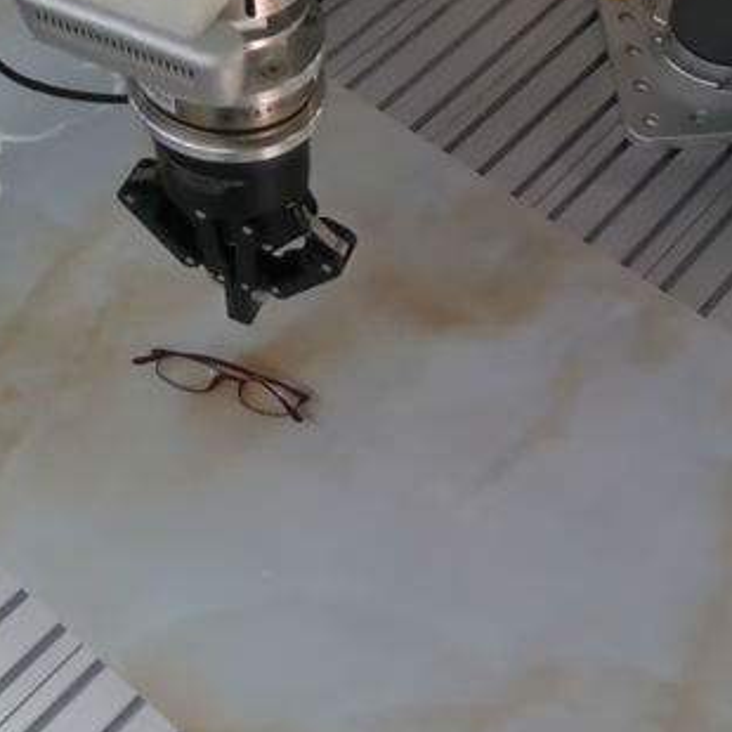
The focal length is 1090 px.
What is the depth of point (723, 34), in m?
0.960
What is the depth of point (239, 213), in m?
0.528
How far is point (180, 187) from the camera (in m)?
0.521
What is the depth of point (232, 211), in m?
0.526
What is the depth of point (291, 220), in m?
0.556
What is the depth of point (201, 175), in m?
0.508
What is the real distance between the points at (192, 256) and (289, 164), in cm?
11.7
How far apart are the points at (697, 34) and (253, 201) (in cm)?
58.8
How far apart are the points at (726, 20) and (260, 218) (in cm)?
54.4
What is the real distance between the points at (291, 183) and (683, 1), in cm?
56.9
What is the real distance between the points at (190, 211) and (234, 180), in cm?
6.4
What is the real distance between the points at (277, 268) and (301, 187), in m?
0.078
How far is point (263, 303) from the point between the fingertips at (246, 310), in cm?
2.4
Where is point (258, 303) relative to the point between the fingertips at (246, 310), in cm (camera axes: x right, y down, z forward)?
1.2, -0.3, -2.2
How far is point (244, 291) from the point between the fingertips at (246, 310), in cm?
3.7
